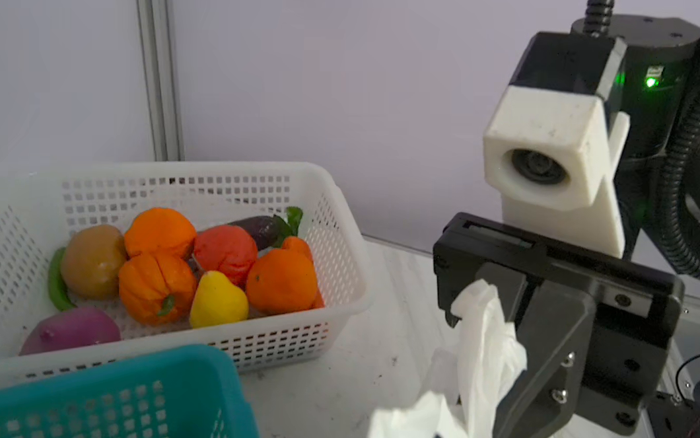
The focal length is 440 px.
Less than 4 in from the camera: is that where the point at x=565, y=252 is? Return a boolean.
False
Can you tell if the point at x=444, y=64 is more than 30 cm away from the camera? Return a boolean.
True
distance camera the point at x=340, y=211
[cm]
Roughly 54.9 cm.
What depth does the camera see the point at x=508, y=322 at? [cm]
About 16.1 cm.
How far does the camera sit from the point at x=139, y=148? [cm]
Close to 72.4 cm.
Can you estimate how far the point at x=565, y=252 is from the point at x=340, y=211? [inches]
About 15.0 in.
